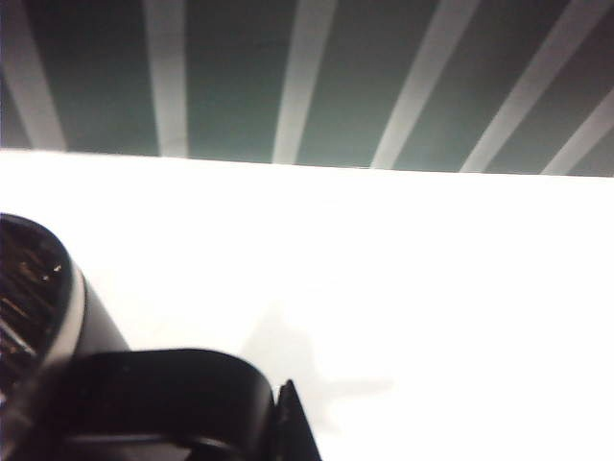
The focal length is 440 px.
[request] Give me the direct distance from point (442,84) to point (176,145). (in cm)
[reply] 18.0 centimeters.
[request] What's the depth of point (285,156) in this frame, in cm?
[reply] 31.7 centimeters.
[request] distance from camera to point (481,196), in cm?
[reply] 36.2 centimeters.
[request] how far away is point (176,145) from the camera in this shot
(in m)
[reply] 0.295 meters.
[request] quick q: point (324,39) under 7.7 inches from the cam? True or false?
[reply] False.
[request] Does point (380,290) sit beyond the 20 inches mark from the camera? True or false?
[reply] False.
